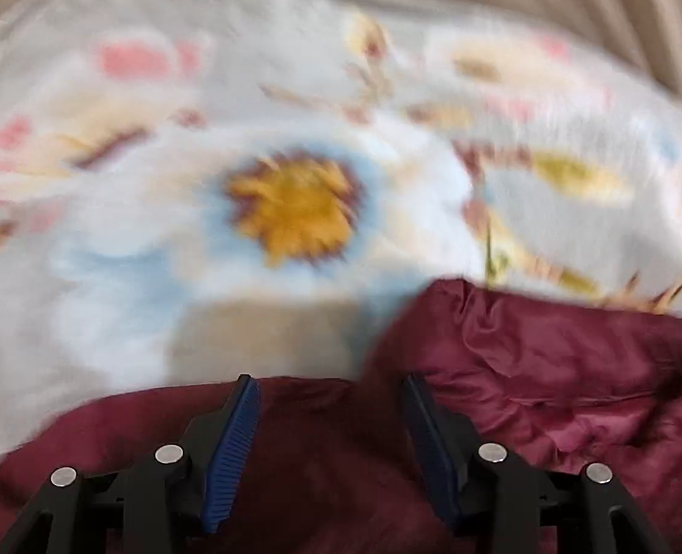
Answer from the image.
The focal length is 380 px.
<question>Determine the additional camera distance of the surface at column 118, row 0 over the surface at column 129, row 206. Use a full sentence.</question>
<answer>Measured from the camera, the surface at column 118, row 0 sits behind the surface at column 129, row 206 by 0.03 m.</answer>
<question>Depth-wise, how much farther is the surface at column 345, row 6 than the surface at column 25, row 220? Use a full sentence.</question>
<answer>The front-to-back separation from the surface at column 25, row 220 back to the surface at column 345, row 6 is 0.11 m.</answer>
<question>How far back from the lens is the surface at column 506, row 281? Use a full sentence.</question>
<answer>The surface at column 506, row 281 sits 0.18 m from the camera.</answer>
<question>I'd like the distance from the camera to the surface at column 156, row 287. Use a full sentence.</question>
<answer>The camera sees the surface at column 156, row 287 at a depth of 0.17 m.</answer>
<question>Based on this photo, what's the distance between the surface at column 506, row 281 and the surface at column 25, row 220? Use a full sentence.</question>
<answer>The surface at column 25, row 220 lies at a distance from the surface at column 506, row 281 of about 0.29 m.</answer>
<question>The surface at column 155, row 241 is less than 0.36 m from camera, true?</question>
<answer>Yes</answer>
